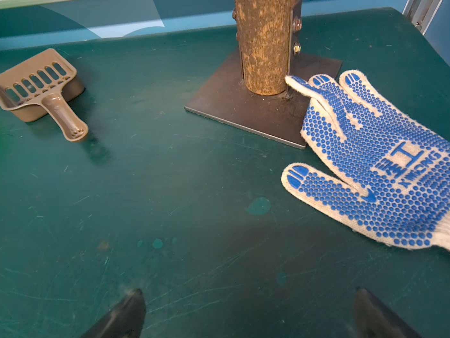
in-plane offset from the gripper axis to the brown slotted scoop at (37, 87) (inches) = left 11.1, up 2.7
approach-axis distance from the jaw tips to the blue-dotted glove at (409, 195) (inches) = 3.5
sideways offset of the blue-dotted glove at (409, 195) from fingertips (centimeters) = right 13.1
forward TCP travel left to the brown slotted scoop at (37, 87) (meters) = 0.250
